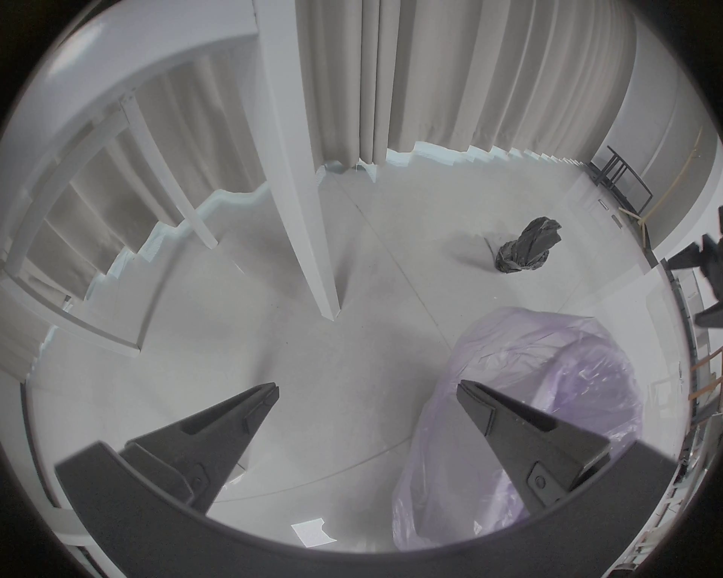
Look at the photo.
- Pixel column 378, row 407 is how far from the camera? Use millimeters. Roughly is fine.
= 287
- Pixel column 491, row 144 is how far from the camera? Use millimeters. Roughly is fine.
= 641
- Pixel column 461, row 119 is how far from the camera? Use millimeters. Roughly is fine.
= 531
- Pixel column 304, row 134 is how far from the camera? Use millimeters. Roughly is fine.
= 96
